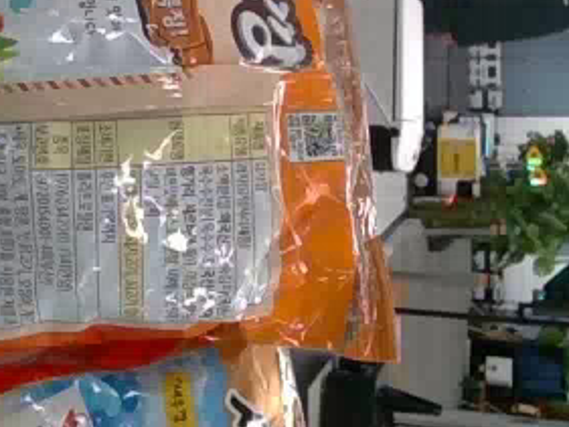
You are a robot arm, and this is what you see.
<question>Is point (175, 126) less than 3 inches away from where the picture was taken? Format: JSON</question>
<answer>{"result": false}</answer>
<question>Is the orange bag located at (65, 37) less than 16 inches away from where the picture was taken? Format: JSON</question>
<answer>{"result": true}</answer>
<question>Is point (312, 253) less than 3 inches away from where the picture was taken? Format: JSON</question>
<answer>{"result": false}</answer>
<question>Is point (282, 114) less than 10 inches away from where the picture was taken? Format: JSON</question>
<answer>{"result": true}</answer>
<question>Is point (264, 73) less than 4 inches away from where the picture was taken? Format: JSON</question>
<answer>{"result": false}</answer>
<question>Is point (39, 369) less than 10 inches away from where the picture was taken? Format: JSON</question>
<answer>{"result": true}</answer>
